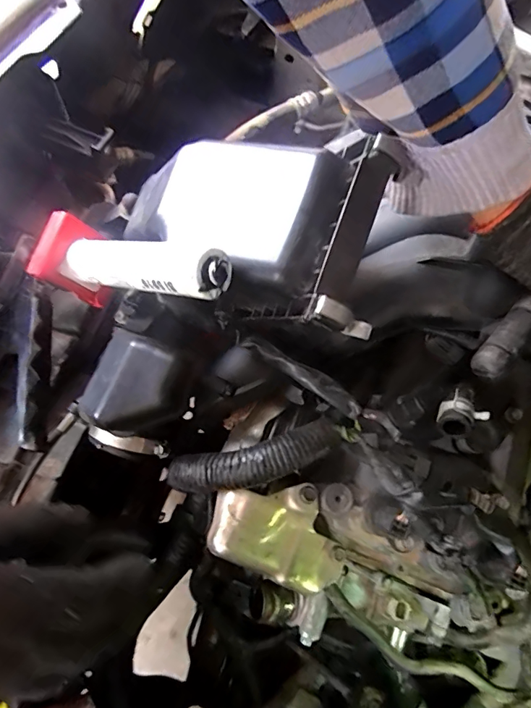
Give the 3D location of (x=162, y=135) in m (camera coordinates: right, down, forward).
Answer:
(-0.146, -0.311, 0.642)

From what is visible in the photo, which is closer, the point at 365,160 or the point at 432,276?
the point at 365,160

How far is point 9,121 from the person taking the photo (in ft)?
1.406

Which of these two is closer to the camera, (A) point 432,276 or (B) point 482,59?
(B) point 482,59

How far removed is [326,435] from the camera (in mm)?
321

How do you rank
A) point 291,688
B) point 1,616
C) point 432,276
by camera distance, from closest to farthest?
point 1,616 < point 432,276 < point 291,688

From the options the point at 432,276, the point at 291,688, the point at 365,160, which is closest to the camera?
the point at 365,160

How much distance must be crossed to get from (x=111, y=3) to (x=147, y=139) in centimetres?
25.3

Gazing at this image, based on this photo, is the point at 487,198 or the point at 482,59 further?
the point at 487,198

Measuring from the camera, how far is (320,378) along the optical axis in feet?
1.048

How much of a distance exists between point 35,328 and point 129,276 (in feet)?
0.396

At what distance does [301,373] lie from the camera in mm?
322

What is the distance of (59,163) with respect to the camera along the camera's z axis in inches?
19.83

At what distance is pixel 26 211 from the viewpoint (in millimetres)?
472

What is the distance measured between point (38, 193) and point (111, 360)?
27.9 centimetres

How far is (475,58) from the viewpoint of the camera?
0.218m

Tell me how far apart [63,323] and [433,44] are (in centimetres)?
36.2

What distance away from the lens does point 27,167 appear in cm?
46.5

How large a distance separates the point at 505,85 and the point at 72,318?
377 mm

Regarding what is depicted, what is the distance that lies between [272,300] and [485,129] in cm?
15.2

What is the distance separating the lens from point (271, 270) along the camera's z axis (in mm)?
273

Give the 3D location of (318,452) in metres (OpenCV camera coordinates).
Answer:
(0.037, 0.068, 0.312)

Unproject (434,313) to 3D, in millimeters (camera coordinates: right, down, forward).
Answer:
(126, -31, 338)
